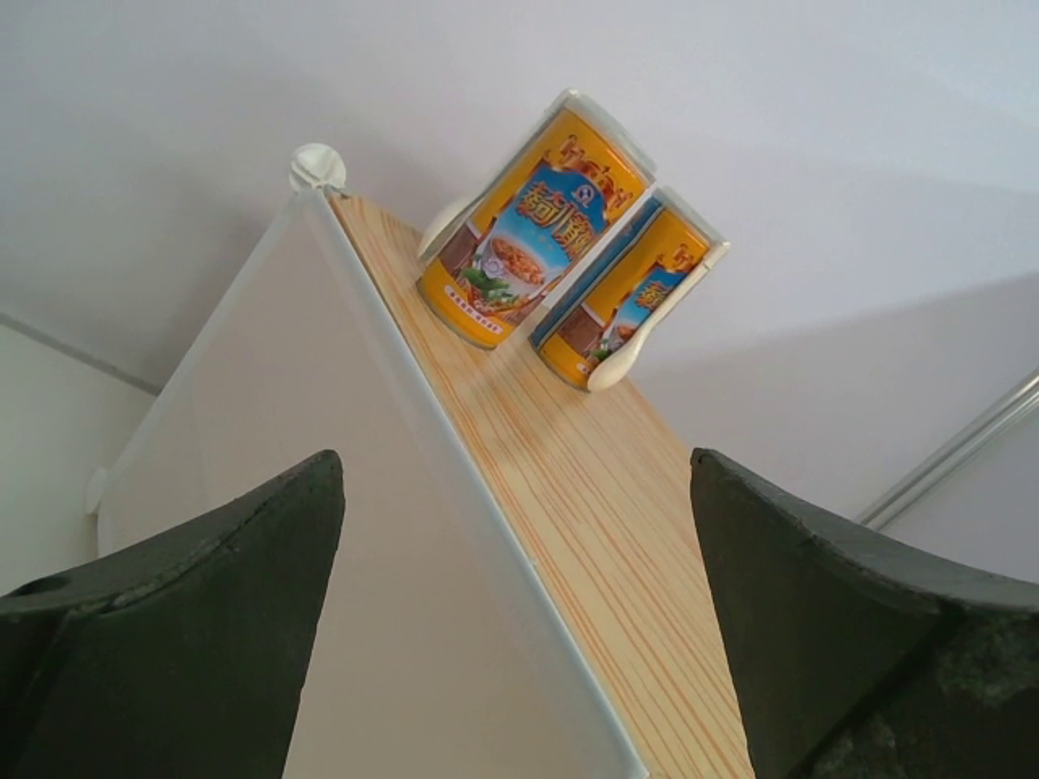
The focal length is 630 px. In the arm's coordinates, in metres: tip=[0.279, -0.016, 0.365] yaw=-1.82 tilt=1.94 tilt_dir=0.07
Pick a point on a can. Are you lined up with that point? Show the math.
Can: at (578, 174)
Where the gripper would land if lowered straight down: (402, 592)
Offset right in the image ≈ -0.008 m, ignoring height (the point only appears right of the landing spot because of the viewpoint)
Offset up in the image ≈ 0.220 m
Image right, in the arm's axes = (cos(yaw), sin(yaw)) = (cos(-1.82), sin(-1.82)) = (-0.247, -0.969)
Image up, in the arm's axes = (-sin(yaw), cos(yaw)) = (0.969, -0.247)
Move = offset right × image right + offset up × image up = -0.008 × (-0.247, -0.969) + 0.220 × (0.969, -0.247) = (0.215, -0.047) m
Goal = tip + move = (0.279, -0.016) + (0.215, -0.047) = (0.494, -0.063) m
Distance to move = √(0.215² + (-0.047)²) = 0.220 m
Lined up (within 0.02 m)? 0.220 ≥ 0.02, so no
